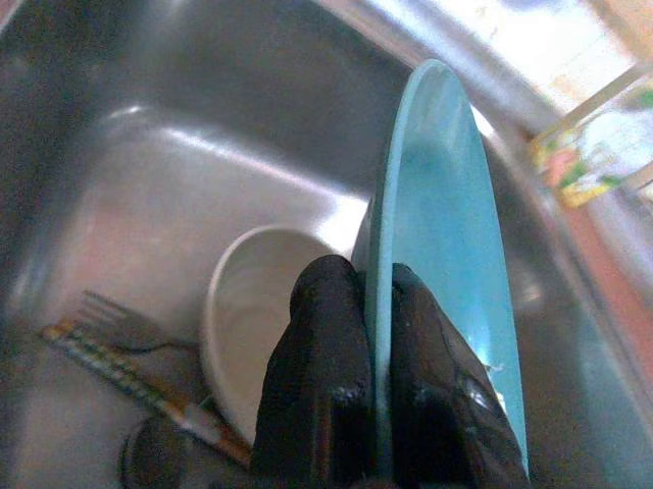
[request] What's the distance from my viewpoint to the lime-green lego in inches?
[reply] This photo doesn't show any lime-green lego.
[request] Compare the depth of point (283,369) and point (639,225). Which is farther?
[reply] Of point (283,369) and point (639,225), the more remote from the camera is point (639,225).
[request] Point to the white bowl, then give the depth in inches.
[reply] (246,317), 11.7 in
